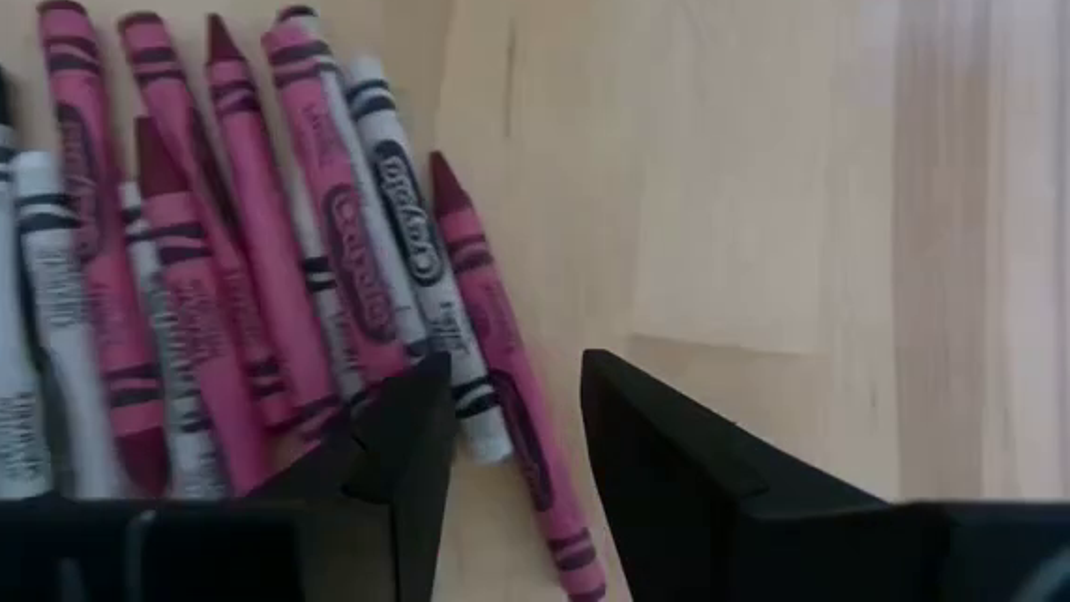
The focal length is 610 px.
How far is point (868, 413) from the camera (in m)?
0.138
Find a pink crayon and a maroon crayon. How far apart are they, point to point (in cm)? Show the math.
Pink crayon: at (152, 55), depth ~ 11.1 cm
Maroon crayon: at (293, 323), depth ~ 11.0 cm
Gap in the image plane ~ 5.6 cm
Depth gap = 11.1 - 11.0 = 0.1 cm
Total distance = sqrt(gap in the image plane**2 + depth gap**2) = sqrt(5.6**2 + 0.1**2) = 5.6 cm
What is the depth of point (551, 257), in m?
0.128
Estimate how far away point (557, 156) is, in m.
0.130
